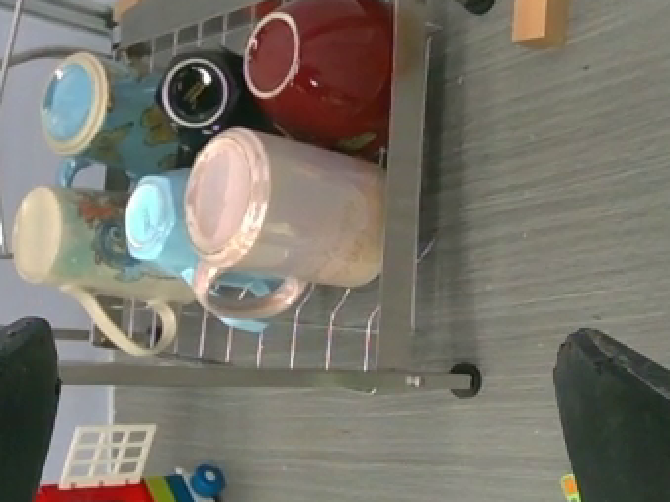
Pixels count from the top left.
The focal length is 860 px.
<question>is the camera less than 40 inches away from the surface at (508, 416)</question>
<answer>Yes.</answer>
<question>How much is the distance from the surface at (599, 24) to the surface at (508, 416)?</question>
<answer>Around 9.9 inches.</answer>
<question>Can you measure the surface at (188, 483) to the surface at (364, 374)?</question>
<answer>Around 12.5 inches.</answer>
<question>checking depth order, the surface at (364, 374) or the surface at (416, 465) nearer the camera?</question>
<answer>The surface at (364, 374).</answer>
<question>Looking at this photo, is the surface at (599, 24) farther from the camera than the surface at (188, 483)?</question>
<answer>No.</answer>
